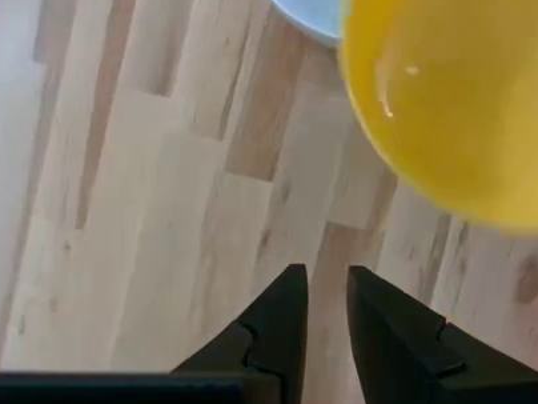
(1) Which half of the picture (left or right) would you mask so that the part of the yellow bowl @ (528, 80) disappears?
Solution: right
(2) Suppose the yellow bowl @ (528, 80) gets flicked horizontally so it leaves the picture as soon as possible. Does it go right or left?
Solution: right
